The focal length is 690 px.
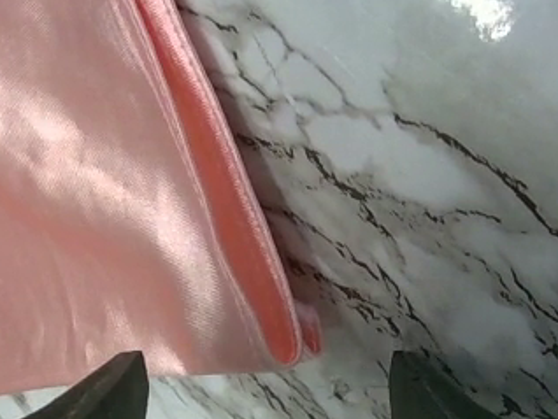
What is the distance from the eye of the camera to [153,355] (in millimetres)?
191

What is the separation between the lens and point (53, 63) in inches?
6.78

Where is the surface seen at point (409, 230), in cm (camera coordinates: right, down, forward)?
(2.5, 0.4, 13.3)

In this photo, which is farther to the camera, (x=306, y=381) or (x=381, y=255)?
(x=306, y=381)

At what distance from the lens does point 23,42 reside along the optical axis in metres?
0.17

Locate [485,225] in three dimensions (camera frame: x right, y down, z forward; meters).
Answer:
(0.037, 0.003, 0.122)

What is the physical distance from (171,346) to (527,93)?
116mm

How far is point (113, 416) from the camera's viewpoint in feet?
0.39

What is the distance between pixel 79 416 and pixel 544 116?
86 millimetres

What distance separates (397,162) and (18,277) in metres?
0.14

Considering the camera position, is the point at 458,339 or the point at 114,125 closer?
the point at 458,339

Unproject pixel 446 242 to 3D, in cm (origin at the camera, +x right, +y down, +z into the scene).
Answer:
(3.2, 0.6, 12.9)

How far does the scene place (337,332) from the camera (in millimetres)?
156

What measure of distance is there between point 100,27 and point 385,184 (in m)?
0.07

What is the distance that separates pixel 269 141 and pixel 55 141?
6.7cm

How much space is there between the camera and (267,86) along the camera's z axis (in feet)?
0.46

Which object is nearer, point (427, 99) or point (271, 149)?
point (427, 99)

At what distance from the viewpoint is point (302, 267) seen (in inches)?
6.07

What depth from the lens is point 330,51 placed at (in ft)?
0.42

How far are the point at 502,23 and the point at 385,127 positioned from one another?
2.8cm

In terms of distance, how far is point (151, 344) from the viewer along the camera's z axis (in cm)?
19.0

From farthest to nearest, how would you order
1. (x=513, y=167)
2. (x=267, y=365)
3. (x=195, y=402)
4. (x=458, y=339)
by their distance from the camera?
(x=195, y=402), (x=267, y=365), (x=458, y=339), (x=513, y=167)

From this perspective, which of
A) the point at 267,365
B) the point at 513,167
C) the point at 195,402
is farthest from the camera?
the point at 195,402
